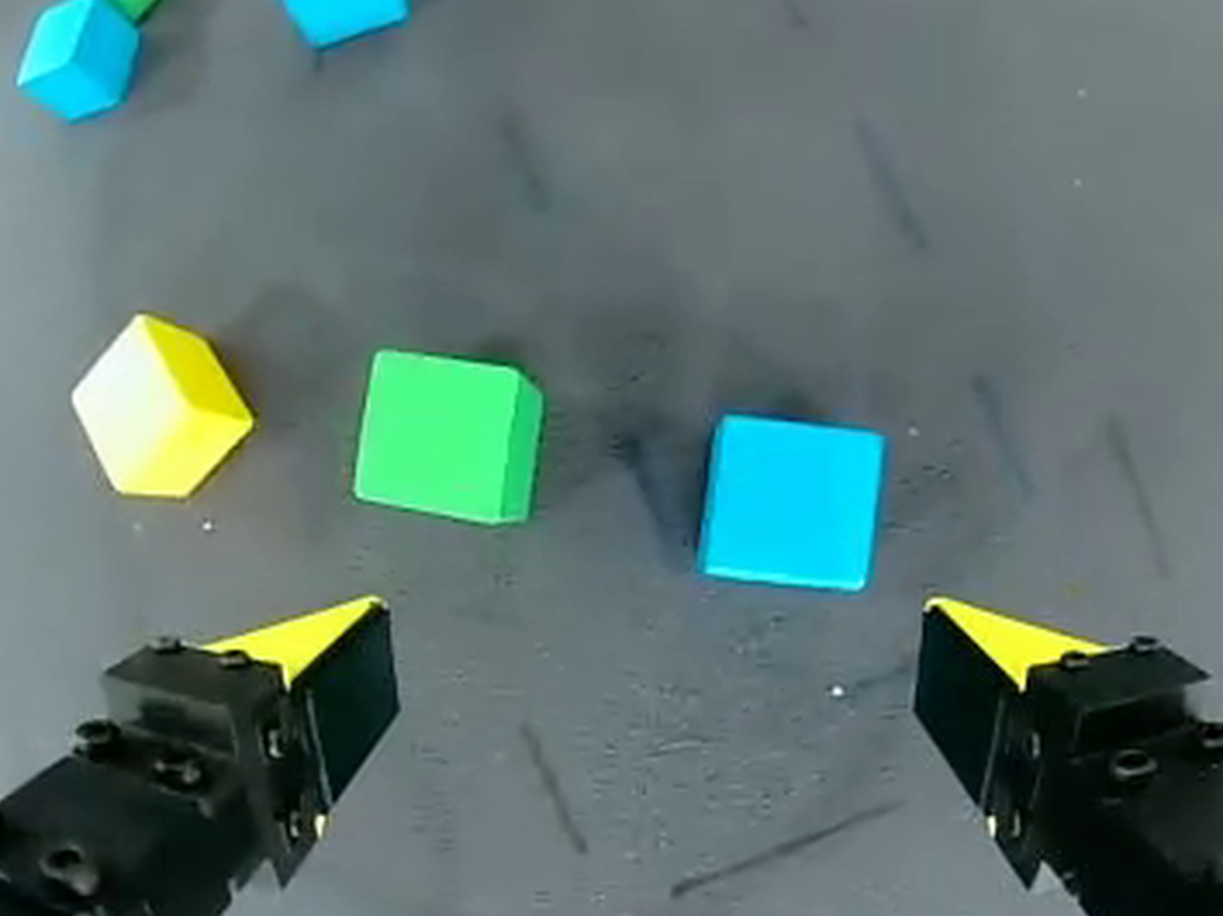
**Question:** Give your best guess for how wide the blue cube at (789,499) is. Report lengths in mm. Just the number.
**Answer:** 33

**Question:** I want to know how far the blue cube at (789,499) is from the camera. Report lengths in mm. Just the number.
**Answer:** 130

**Question:** distance from camera to the yellow cube at (157,406), in mm? Just the number.
**Answer:** 130

**Question:** I want to know how far the green cube at (447,433) is from the camera. Report lengths in mm. Just the number.
**Answer:** 131

